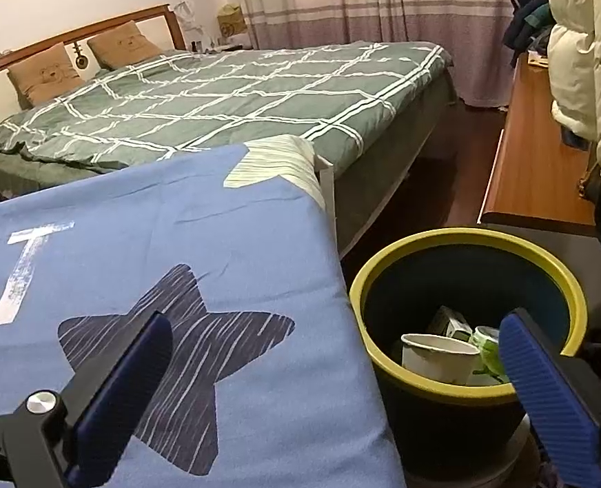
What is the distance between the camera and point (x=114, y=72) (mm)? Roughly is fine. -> 2327
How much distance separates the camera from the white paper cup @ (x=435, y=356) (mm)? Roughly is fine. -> 377
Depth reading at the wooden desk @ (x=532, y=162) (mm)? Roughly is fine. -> 827
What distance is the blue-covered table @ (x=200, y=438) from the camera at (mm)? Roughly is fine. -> 249
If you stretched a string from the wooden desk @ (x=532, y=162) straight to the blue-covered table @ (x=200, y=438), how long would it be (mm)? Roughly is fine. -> 871
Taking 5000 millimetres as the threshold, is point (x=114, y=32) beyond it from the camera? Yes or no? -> no
